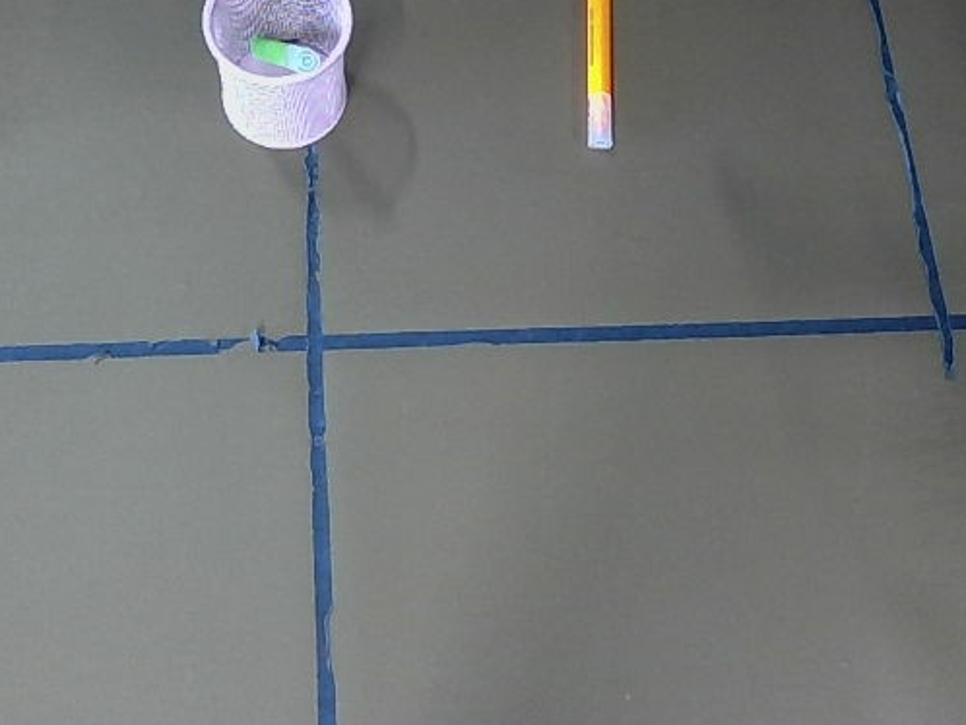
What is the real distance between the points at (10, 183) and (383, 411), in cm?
28.6
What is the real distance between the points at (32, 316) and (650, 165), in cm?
41.1
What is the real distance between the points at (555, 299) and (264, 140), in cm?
21.7
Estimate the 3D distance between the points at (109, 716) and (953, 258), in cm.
59.5
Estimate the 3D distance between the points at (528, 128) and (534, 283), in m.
0.109
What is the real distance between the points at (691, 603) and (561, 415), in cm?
13.1
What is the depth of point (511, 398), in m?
0.821
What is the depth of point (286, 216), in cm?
86.6
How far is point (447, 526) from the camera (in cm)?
78.8
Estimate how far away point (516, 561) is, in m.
0.785
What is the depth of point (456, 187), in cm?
88.4
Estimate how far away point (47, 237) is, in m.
0.852
